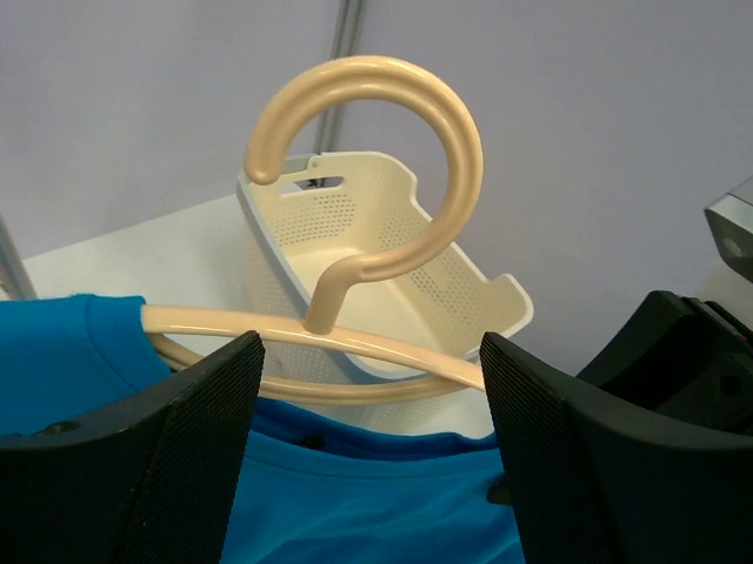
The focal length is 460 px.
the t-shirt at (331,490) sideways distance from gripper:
0.7 inches left
